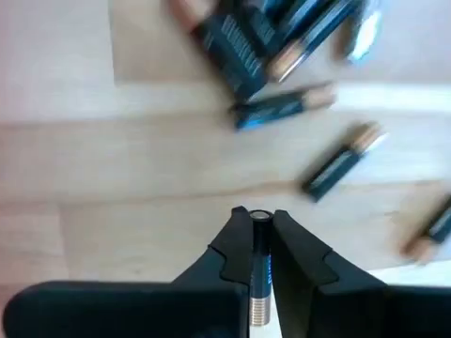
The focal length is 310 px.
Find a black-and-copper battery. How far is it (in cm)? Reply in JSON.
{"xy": [365, 139], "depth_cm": 14.5}
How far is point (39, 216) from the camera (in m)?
0.12
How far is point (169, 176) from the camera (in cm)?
12.9
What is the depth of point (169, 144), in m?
0.13
